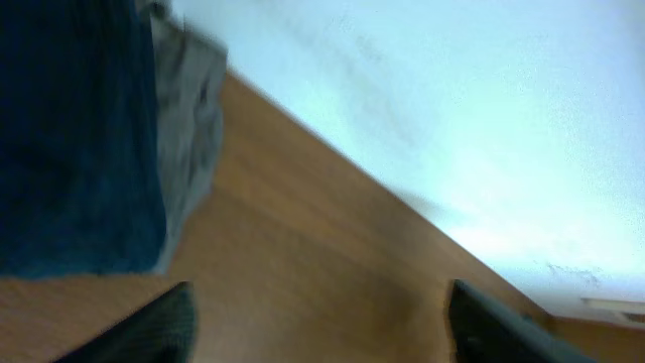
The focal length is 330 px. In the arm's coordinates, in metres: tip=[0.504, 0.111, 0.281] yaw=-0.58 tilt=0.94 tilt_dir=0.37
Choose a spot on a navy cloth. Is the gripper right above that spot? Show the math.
Navy cloth: pixel (84, 216)
Spot straight below the gripper: (130, 275)
Error right in the picture ~ -0.050 m
Error up in the picture ~ 0.046 m
Picture right, in the arm's axes = (cos(yaw), sin(yaw)) = (cos(-0.58), sin(-0.58)) = (0.836, -0.548)
Picture up, in the arm's axes = (-sin(yaw), cos(yaw)) = (0.548, 0.836)
Move = error right * picture right + error up * picture up = -0.050 * (0.836, -0.548) + 0.046 * (0.548, 0.836) = (-0.017, 0.066) m
New position = tip + move = (0.504, 0.111) + (-0.017, 0.066) = (0.487, 0.177) m
Distance to move = sqrt((-0.017)**2 + 0.066**2) = 0.068 m
Lined up (within 0.02 m)? 0.068 >= 0.02, so no
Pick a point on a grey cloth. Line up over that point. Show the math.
Grey cloth: pixel (188, 56)
Spot straight below the gripper: (130, 275)
Error right in the picture ~ 0.013 m
Error up in the picture ~ 0.224 m
Picture right, in the arm's axes = (cos(yaw), sin(yaw)) = (cos(-0.58), sin(-0.58)) = (0.836, -0.548)
Picture up, in the arm's axes = (-sin(yaw), cos(yaw)) = (0.548, 0.836)
Move = error right * picture right + error up * picture up = 0.013 * (0.836, -0.548) + 0.224 * (0.548, 0.836) = (0.134, 0.180) m
New position = tip + move = (0.504, 0.111) + (0.134, 0.180) = (0.638, 0.291) m
Distance to move = sqrt(0.134**2 + 0.180**2) = 0.224 m
Lined up before the move (within 0.02 m)? 0.224 >= 0.02, so no
